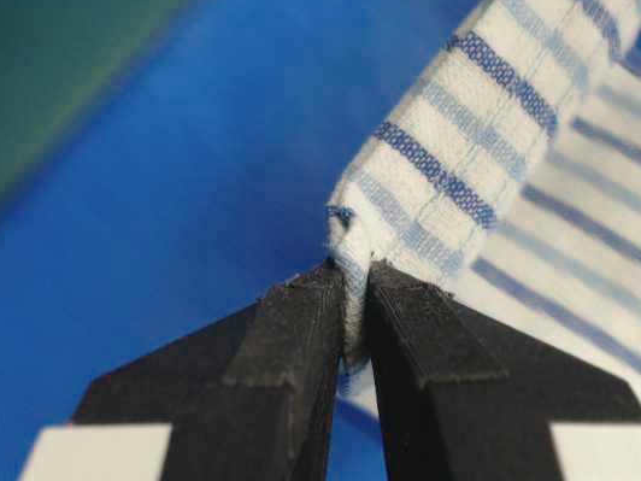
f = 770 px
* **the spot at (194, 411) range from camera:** 3.0 inches.
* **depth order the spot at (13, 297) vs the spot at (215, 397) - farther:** The spot at (13, 297).
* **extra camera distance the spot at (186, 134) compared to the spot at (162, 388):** 5.8 inches.
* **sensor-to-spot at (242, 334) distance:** 3.9 inches.
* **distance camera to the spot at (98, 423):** 2.9 inches.
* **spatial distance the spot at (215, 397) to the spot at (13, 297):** 6.0 inches.
